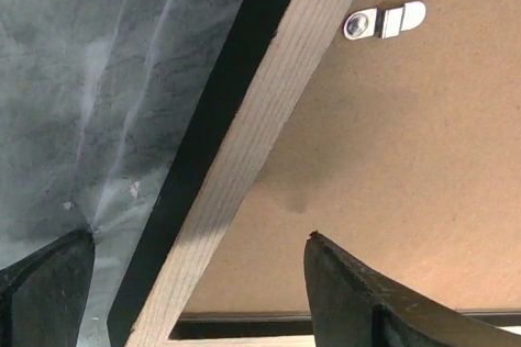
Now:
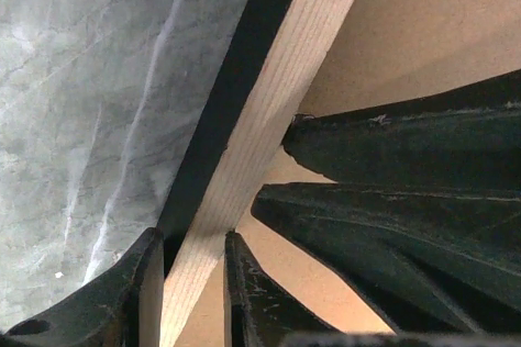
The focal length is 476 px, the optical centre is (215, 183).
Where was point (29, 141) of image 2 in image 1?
[41, 27]
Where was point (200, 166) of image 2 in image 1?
[239, 66]
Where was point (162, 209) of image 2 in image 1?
[187, 129]
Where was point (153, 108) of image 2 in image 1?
out of view
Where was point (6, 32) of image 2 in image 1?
out of view
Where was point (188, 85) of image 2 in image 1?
out of view
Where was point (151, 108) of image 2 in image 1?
out of view
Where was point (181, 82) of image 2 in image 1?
out of view
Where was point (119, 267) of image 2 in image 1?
on the gripper
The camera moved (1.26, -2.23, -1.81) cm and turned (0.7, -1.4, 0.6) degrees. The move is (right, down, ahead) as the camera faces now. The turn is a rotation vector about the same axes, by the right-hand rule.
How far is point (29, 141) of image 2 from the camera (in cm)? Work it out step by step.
Same point in image 1: (41, 27)
Lens distortion: small
With the camera's turn undone = (41, 27) rotated by (-0.7, 1.4, -0.6) degrees = (53, 36)
Disparity in y = 36 - 141 = -105 px
Pixels from centre = 36 - 183 = -147 px
Depth = (focal length * move down - pixels from centre * move ahead) / disparity = (476 * (-2.23) - (-147) * (-1.81)) / (-105) = (-1061.48 - 266.07) / (-105) = -1327.55 / (-105) = 12.6 cm
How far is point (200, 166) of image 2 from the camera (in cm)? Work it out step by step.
Same point in image 1: (239, 66)
Lens distortion: small
With the camera's turn undone = (239, 66) rotated by (-0.7, 1.4, -0.6) degrees = (249, 72)
Disparity in y = 72 - 166 = -94 px
Pixels from centre = 72 - 183 = -111 px
Depth = (focal length * move down - pixels from centre * move ahead) / disparity = (476 * (-2.23) - (-111) * (-1.81)) / (-94) = (-1061.48 - 200.91) / (-94) = -1262.39 / (-94) = 13.4 cm
